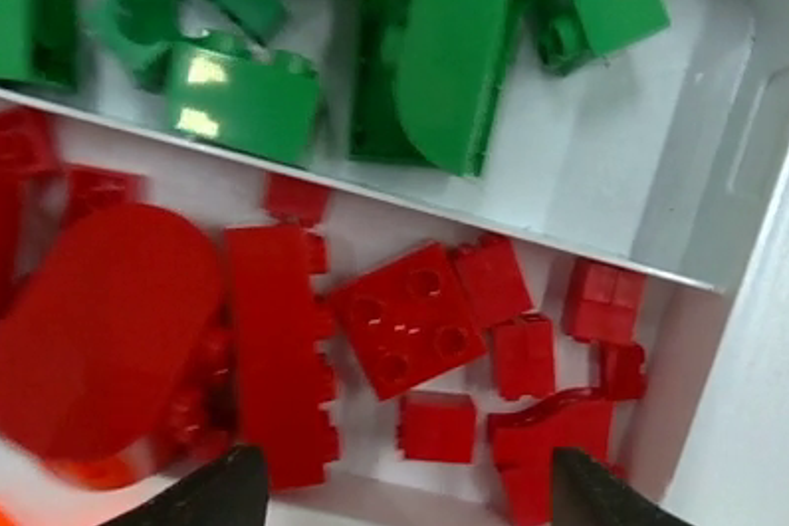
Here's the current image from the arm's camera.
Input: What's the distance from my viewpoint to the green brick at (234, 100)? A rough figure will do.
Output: 17 centimetres.
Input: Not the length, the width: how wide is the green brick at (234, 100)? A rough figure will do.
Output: Best guess: 2 centimetres.
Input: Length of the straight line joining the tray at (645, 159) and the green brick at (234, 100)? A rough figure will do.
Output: 11 centimetres or so.
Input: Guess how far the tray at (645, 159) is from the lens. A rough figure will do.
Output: The depth is 21 centimetres.
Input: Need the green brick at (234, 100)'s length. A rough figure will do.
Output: Somewhere around 3 centimetres.
